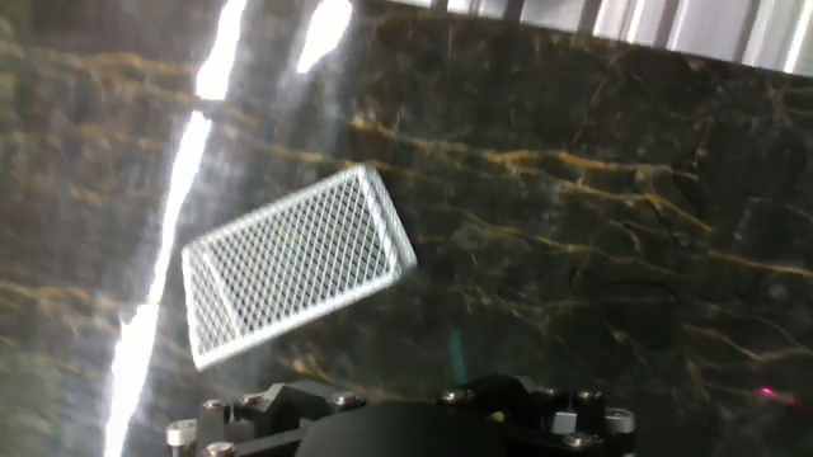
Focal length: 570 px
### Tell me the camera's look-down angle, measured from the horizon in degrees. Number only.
84

